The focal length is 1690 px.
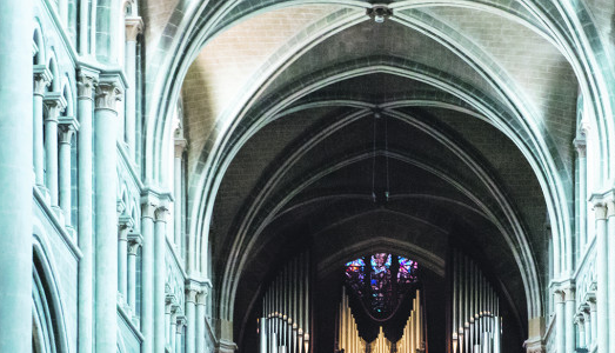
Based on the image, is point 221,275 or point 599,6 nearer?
point 599,6

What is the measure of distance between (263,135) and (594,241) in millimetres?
10315

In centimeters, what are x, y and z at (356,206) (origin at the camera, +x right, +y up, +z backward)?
(135, -82, -4607)

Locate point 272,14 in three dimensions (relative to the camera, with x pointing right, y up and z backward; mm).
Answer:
(-702, 3232, -33964)

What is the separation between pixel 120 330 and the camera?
1083 inches

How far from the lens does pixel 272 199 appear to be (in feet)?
138

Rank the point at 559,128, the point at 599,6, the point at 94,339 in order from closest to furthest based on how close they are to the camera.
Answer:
the point at 94,339, the point at 599,6, the point at 559,128

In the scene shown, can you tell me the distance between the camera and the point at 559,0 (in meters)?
29.5

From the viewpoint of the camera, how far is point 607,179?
3061cm

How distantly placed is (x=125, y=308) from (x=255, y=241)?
664 inches

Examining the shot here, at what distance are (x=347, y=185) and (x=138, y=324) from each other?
15511 mm

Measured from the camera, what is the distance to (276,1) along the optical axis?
32522 mm

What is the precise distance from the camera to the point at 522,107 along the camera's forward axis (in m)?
35.1

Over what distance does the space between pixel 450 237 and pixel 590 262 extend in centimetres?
1274

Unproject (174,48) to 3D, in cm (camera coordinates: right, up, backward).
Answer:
(-232, 223, -2982)

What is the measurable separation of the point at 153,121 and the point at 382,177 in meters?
14.6

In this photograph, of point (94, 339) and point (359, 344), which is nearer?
point (94, 339)

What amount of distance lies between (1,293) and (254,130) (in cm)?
1805

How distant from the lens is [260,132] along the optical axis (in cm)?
3984

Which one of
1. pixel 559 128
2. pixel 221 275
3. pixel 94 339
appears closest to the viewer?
pixel 94 339

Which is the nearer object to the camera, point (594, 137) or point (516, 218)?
point (594, 137)

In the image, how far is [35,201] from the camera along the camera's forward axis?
21.1 m

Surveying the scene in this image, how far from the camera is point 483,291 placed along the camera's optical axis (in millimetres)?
45462
